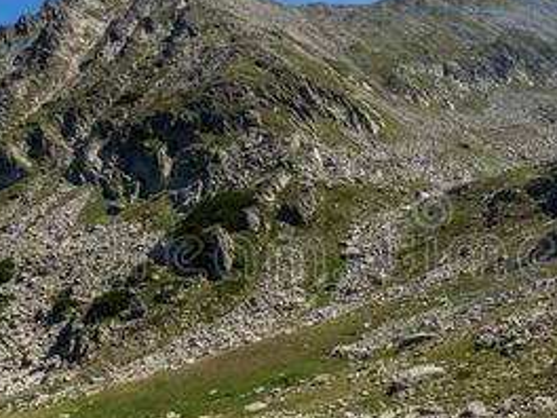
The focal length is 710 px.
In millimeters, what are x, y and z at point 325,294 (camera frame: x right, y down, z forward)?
(5211, 9295, 75885)

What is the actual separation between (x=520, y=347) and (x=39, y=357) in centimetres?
5222

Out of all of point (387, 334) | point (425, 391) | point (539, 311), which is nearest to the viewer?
point (425, 391)

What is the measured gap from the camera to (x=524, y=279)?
5823 cm

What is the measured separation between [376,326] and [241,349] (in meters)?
11.8

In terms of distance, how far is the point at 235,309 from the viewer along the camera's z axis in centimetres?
7471

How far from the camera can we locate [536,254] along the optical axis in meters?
65.8

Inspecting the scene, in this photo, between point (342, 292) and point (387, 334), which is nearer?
point (387, 334)

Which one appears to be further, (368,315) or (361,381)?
(368,315)

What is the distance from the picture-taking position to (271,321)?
70.1 m

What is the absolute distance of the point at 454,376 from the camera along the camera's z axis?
1433 inches

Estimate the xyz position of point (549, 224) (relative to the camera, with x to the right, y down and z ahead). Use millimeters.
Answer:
(29934, 1813, 76122)

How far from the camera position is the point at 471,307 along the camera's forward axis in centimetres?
5296

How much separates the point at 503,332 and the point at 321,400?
454 inches

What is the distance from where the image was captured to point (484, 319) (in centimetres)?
4766

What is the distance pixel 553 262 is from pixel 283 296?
2865cm

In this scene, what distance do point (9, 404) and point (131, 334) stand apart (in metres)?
13.4

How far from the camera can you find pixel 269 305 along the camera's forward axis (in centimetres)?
7486

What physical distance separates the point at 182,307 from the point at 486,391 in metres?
47.9

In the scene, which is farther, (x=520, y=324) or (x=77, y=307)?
(x=77, y=307)

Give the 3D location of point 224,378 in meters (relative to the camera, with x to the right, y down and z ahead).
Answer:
(-3.95, 12.84, 53.35)

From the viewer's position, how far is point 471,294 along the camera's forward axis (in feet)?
195

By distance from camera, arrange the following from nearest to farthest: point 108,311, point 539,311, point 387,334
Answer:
point 539,311 < point 387,334 < point 108,311
